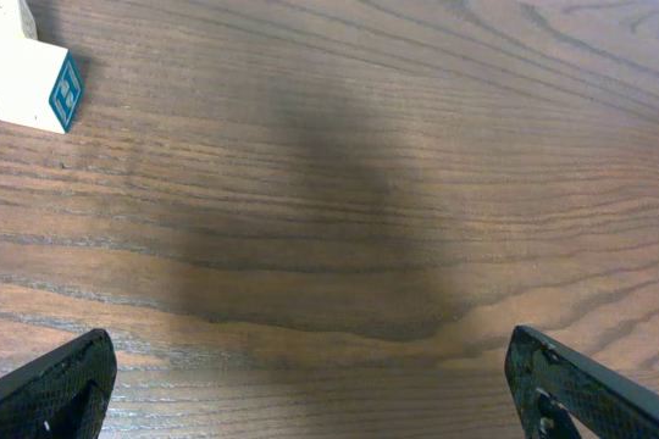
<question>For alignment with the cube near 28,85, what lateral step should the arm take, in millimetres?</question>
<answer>Approximately 121 mm to the left.</answer>
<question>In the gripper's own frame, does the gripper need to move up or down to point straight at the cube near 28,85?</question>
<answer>Move the gripper up.</answer>
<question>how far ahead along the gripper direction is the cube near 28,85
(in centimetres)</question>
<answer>Close to 10.7 cm.</answer>
